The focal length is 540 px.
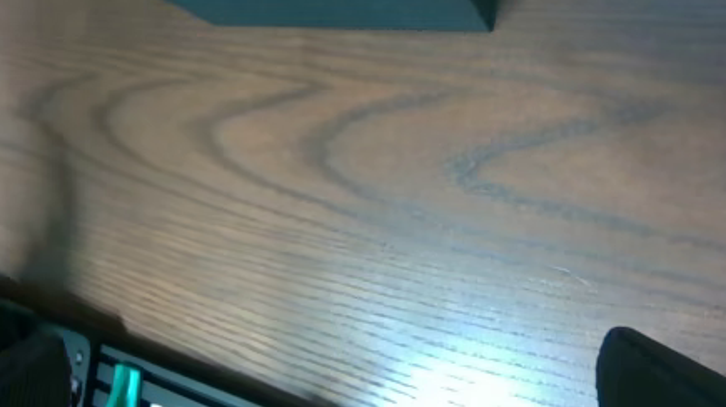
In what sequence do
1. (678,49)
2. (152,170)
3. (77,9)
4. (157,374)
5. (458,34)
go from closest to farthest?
(678,49), (458,34), (157,374), (152,170), (77,9)

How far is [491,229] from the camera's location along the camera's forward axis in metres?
0.310

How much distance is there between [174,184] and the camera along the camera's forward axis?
1.315 feet

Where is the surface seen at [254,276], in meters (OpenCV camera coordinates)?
(-0.075, 0.049, 0.369)

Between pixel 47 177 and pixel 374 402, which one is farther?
pixel 47 177

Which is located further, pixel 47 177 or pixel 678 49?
pixel 47 177

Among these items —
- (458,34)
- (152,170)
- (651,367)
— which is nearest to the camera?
(651,367)

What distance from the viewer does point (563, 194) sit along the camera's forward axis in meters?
0.296

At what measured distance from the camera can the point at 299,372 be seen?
0.353m

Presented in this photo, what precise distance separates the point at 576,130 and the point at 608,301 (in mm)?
89

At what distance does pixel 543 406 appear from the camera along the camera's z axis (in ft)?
0.972

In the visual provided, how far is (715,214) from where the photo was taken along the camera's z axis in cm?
27.0

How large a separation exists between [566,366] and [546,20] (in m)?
0.186

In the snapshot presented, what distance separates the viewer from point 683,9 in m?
0.278

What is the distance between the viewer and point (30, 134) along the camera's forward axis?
0.469 meters

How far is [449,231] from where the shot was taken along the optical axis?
31.9 cm

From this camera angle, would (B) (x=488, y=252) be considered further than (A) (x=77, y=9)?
No

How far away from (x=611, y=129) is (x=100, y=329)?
390 mm

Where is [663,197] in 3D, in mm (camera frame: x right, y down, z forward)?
(149, -3, 278)

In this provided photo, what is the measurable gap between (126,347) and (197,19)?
0.254 m

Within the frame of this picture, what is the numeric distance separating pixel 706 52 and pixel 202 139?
31.2 cm

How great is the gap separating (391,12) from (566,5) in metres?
0.096

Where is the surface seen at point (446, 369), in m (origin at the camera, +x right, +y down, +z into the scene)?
(0.047, 0.094, 0.317)
